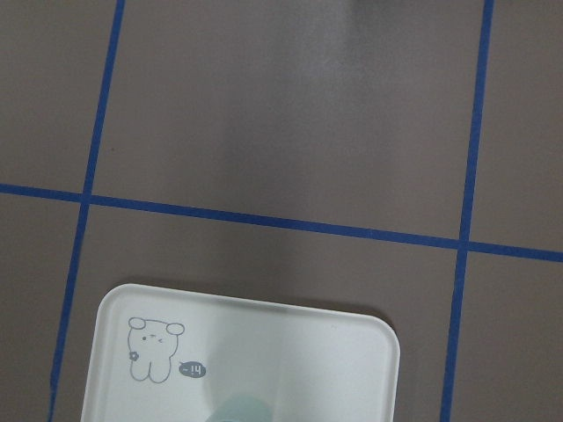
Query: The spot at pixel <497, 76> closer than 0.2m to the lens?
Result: no
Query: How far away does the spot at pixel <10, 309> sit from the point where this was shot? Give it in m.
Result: 0.433m
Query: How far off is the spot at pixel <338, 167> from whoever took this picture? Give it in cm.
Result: 42.5cm
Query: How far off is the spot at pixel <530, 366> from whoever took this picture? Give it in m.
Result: 0.403m
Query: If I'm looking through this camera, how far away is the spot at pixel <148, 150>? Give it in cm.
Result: 43.7cm
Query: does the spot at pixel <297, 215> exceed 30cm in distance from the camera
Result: yes
